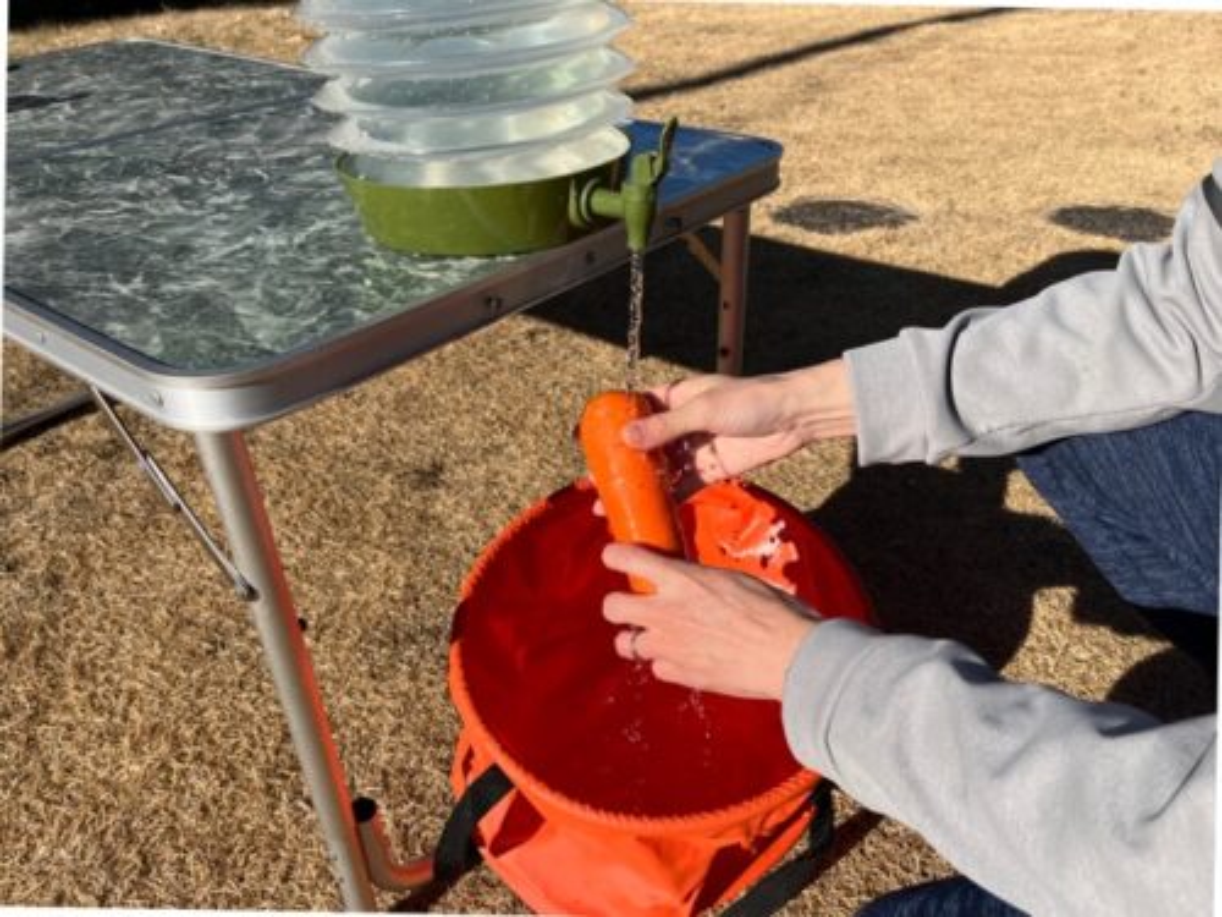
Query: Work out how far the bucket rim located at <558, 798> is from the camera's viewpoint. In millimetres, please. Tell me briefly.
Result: The estimated depth of the bucket rim located at <558, 798> from the camera is 1054mm.
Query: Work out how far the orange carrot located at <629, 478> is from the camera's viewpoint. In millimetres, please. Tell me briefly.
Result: The estimated depth of the orange carrot located at <629, 478> from the camera is 1167mm.
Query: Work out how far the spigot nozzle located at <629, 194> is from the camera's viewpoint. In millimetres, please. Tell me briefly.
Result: The estimated depth of the spigot nozzle located at <629, 194> from the camera is 1140mm.
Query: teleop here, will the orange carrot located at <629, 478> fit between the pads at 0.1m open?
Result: Yes
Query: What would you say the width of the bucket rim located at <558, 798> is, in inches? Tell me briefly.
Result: For the bucket rim located at <558, 798>, the width is 10.0in.
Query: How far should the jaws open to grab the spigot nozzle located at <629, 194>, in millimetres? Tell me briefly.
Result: Width-wise, the spigot nozzle located at <629, 194> comes in at 51mm.
